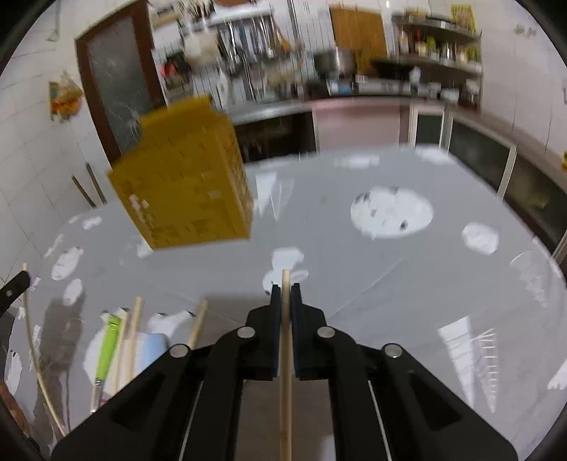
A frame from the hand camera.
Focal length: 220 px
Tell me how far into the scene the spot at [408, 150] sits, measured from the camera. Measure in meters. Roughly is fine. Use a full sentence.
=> The z-distance from the camera to the spot at [408, 150] is 0.36 m.
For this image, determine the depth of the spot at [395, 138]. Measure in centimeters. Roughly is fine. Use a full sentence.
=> The estimated depth of the spot at [395, 138] from the camera is 109 cm.
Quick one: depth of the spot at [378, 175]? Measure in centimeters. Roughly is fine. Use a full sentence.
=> From the lens, the spot at [378, 175] is about 31 cm away.
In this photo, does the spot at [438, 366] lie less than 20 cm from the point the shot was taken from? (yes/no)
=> yes
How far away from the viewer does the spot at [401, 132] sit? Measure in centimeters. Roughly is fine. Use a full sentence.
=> The spot at [401, 132] sits 106 cm from the camera.
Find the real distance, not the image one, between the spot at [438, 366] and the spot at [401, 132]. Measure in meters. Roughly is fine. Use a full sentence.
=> The spot at [438, 366] and the spot at [401, 132] are 1.31 m apart.
